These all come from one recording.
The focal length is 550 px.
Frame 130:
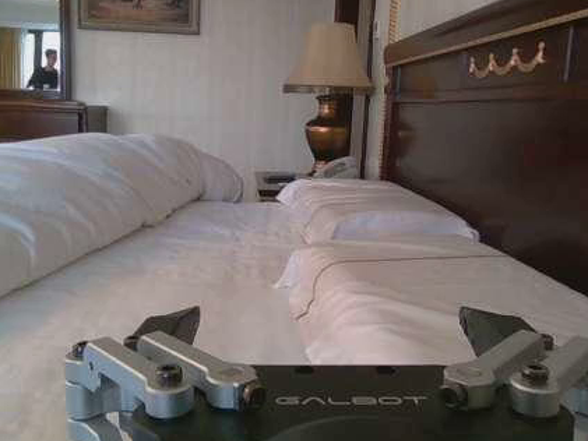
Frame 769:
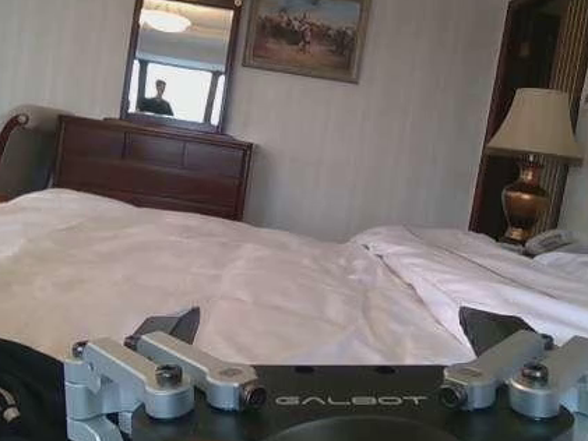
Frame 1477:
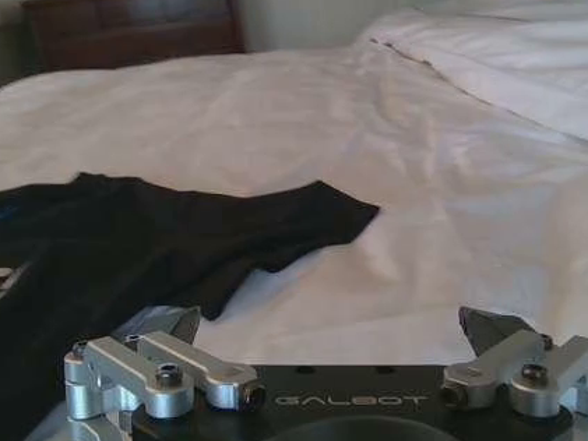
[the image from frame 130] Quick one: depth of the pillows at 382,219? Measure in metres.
1.33
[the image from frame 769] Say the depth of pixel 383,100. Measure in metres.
3.71
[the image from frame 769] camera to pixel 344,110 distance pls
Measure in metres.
3.71
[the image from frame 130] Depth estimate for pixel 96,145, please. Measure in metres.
1.36
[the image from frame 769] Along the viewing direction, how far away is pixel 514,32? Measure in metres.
3.51
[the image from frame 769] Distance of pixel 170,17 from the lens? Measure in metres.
3.55
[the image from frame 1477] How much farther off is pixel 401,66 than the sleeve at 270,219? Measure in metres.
0.58
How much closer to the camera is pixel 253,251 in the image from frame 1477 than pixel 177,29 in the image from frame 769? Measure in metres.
3.14
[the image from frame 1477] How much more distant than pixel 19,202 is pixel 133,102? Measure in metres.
0.43
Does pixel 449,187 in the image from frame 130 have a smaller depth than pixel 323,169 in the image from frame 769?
Yes
